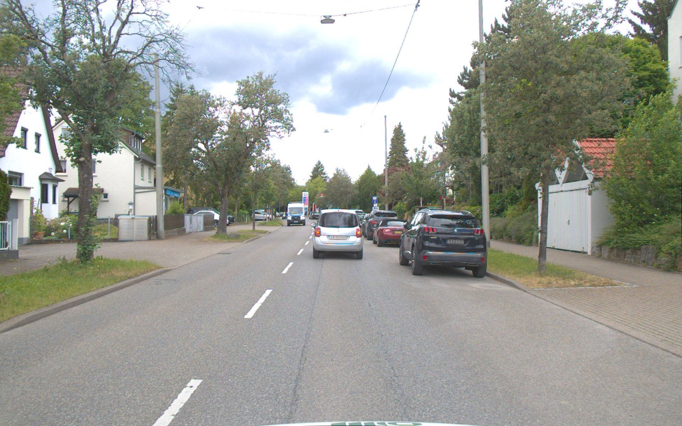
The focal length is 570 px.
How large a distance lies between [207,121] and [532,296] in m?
22.6

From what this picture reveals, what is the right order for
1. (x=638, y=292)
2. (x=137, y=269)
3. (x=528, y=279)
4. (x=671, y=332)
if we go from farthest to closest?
1. (x=137, y=269)
2. (x=528, y=279)
3. (x=638, y=292)
4. (x=671, y=332)

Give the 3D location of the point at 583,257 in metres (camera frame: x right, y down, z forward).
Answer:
(7.40, 1.43, 17.91)

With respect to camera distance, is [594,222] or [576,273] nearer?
[576,273]

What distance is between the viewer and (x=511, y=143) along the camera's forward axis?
1374 cm

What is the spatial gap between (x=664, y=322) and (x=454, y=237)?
236 inches

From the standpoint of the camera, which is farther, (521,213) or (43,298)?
(521,213)

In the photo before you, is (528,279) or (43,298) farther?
(528,279)

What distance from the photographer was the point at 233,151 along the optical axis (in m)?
29.7

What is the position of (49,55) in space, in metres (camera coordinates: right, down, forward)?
(-7.28, -3.59, 14.03)

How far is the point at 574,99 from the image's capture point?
1348 centimetres

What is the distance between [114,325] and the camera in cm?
826

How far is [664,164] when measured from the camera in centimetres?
1605

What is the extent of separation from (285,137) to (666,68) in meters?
18.2

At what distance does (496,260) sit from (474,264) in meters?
3.64

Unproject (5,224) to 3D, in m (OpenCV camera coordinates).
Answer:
(-9.44, 0.40, 15.86)

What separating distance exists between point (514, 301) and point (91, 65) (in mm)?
11069

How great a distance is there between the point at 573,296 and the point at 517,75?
16.2 ft

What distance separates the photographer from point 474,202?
35794mm

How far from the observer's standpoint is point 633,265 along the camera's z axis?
15.5m

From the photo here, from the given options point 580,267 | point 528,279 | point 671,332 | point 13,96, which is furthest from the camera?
point 580,267

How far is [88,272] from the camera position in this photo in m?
13.4

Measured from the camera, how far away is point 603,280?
12695mm
